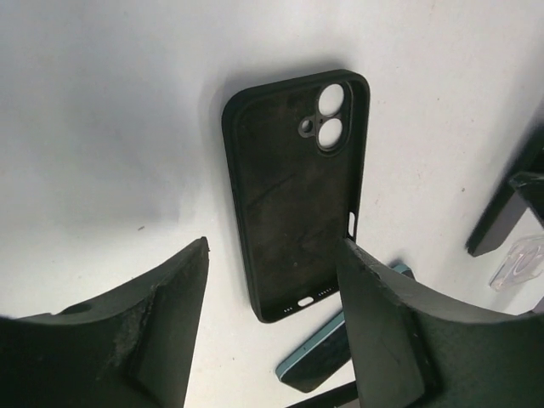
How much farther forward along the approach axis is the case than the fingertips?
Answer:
1.6 inches
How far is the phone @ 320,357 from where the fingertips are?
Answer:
7.4 inches
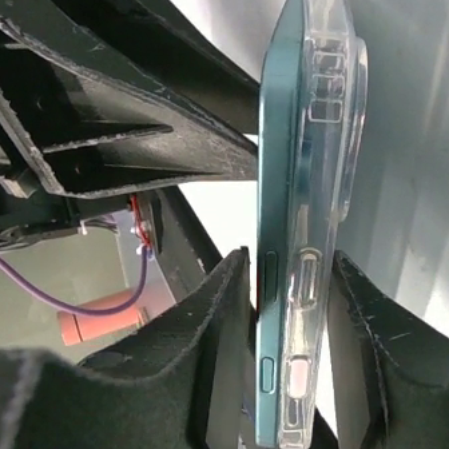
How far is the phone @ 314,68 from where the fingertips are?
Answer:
2.5 inches
